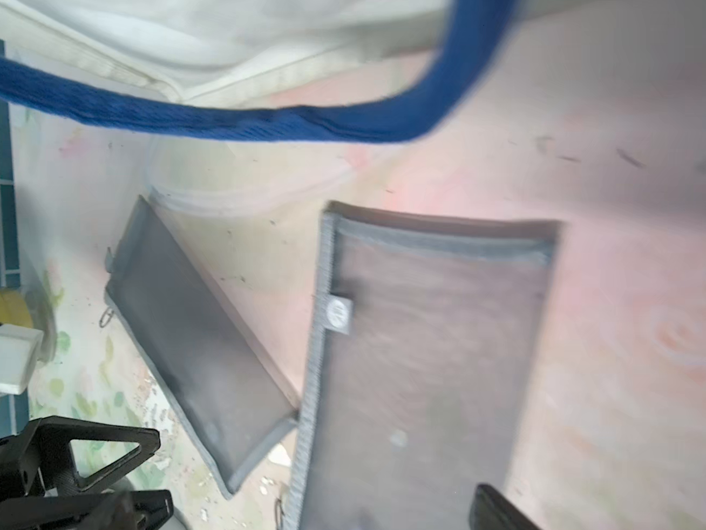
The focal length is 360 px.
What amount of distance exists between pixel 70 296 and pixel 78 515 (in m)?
0.34

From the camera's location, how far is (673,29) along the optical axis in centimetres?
16.3

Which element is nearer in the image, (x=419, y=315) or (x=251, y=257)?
(x=419, y=315)

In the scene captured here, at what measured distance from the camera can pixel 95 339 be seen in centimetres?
36.6

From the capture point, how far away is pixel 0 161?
45.3cm

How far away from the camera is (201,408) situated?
0.29 metres

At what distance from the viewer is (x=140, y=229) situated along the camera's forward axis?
0.31 meters

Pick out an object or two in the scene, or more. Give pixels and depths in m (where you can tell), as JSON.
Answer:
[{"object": "long grey mesh pencil pouch", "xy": [415, 378]}, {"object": "smaller grey pouch", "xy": [202, 341], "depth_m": 0.287}]

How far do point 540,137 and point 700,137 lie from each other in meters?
0.05

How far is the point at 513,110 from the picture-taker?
7.29 inches

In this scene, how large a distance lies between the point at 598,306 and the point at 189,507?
1.167 ft

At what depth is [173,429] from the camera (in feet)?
1.03

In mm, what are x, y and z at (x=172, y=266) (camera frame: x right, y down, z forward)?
(-158, 2, 297)

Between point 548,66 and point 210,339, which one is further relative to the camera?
point 210,339

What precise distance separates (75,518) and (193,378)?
0.16m

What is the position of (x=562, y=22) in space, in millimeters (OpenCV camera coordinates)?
(84, -92, 176)

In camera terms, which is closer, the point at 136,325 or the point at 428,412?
the point at 428,412

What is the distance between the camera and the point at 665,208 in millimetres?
166
